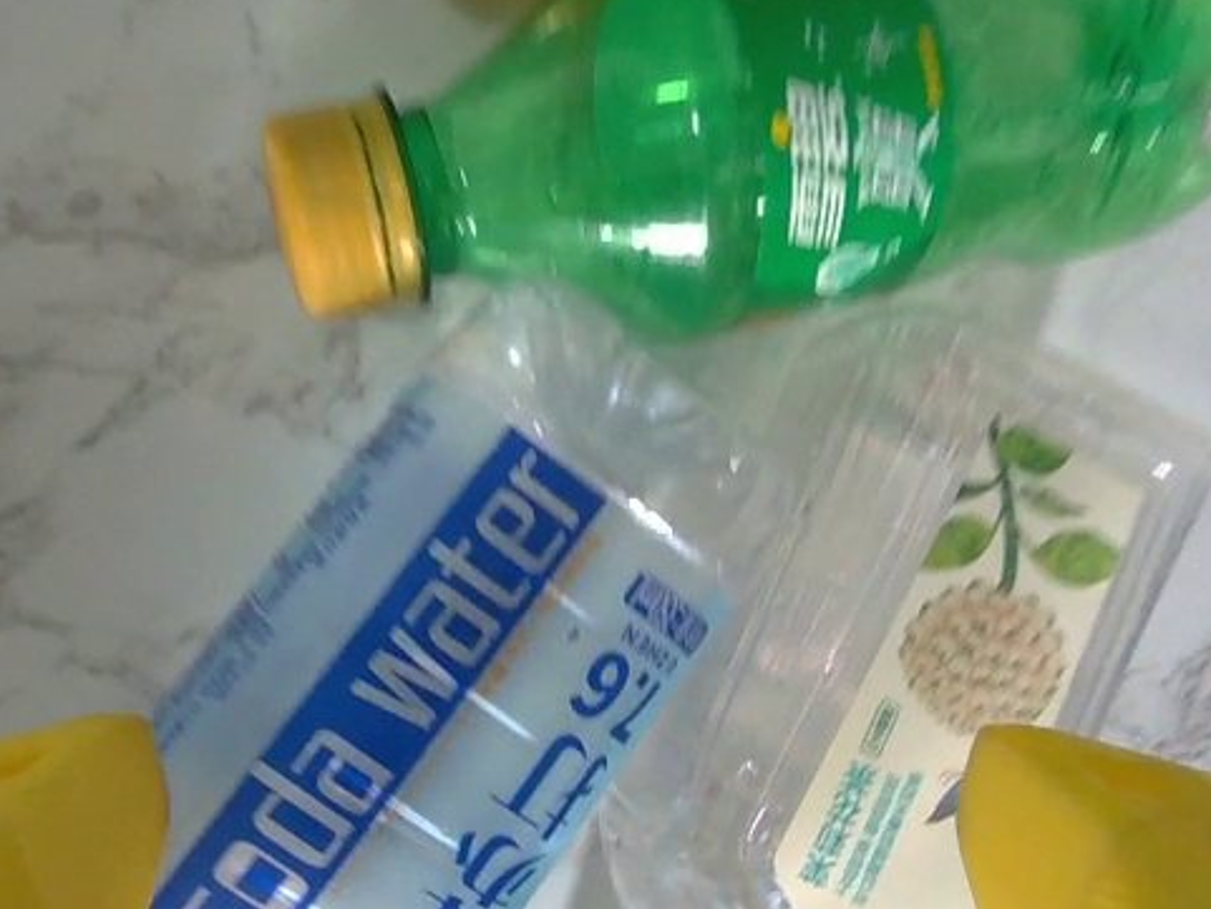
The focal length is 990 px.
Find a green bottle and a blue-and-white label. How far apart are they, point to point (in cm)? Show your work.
Green bottle: pixel (738, 127), depth ≈ 13.1 cm
Blue-and-white label: pixel (401, 726), depth ≈ 12.1 cm
Offset in the image plane ≈ 8.9 cm
Depth offset = 13.1 − 12.1 = 1.0 cm
Distance = √(offset in the image plane² + depth offset²) = √(8.9² + 1.0²) = 9.0 cm
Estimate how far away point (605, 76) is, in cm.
13.5
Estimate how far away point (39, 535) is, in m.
0.16
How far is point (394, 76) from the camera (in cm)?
17.9
